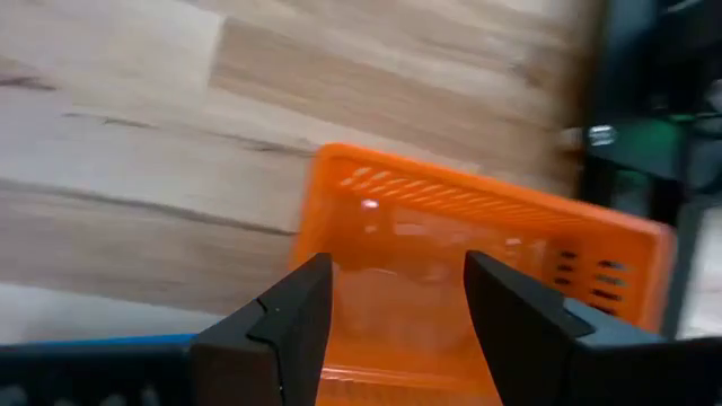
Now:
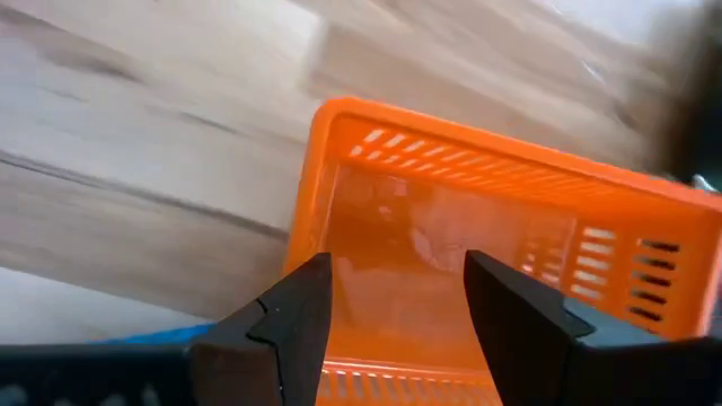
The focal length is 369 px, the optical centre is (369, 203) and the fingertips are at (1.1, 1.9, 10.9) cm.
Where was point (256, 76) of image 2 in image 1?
[162, 73]
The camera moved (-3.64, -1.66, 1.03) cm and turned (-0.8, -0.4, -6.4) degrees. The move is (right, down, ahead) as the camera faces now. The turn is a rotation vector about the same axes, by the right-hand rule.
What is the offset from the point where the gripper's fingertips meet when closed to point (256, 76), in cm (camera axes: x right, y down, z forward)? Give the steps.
In image 1: (162, 73)
Lens distortion: small
With the camera's turn undone = (162, 73) rotated by (0.8, 0.4, 6.4) degrees = (180, 45)
Disparity in x = 180 - 256 = -76 px
Pixels from centre = 180 - 369 = -189 px
Depth = (focal length × move right - pixels from centre × move ahead) / disparity = (369 × (-3.64) - (-189) × 1.03) / (-76) = (-1343.16 - (-194.67)) / (-76) = -1148.49 / (-76) = 15.1 cm
Right of the camera = (x - centre x) × depth / focal length = (256 - 369) × 15.1 / 369 = -4.6 cm
Down from the camera = (y - centre y) × depth / focal length = (76 - 203) × 15.1 / 369 = -5.2 cm
From the fingertips = (right, down, depth) - fingertips = (-4.6, -5.2, 15.1) - (1.1, 1.9, 10.9) = (-5.7, -7.1, 4.2) cm
Between the fingers? no
